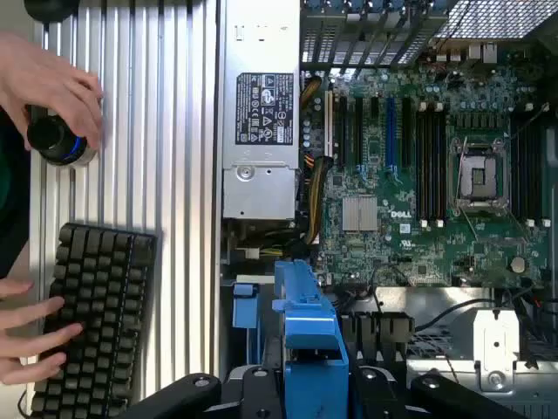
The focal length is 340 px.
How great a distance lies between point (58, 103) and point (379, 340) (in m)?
0.455

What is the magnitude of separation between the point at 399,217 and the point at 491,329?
0.158 meters

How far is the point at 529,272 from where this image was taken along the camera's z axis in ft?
1.418

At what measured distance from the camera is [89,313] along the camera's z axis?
0.429 metres

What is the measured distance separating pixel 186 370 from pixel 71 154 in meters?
0.322

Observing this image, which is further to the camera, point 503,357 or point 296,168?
point 503,357

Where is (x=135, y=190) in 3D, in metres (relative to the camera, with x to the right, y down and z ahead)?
(-0.195, -0.031, 0.466)

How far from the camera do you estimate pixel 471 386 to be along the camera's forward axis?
1.157 ft

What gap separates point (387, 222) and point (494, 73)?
0.239 meters

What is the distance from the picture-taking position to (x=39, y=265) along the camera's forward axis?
0.463 metres

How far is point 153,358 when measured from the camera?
0.461 m

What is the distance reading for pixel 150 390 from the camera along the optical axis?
0.462 metres

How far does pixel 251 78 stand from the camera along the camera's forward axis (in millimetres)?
299

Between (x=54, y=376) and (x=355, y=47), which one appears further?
(x=54, y=376)

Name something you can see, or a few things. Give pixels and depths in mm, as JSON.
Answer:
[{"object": "motherboard", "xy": [418, 175], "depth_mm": 436}, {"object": "keyboard", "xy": [91, 314], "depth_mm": 427}, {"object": "knob", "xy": [56, 140], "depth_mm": 418}, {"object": "power-supply box", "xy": [261, 130], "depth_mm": 297}]

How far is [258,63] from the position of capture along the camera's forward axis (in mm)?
300

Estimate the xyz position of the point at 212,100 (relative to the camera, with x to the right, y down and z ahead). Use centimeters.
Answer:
(-9.1, -15.4, 46.9)

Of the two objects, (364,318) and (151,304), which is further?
(151,304)
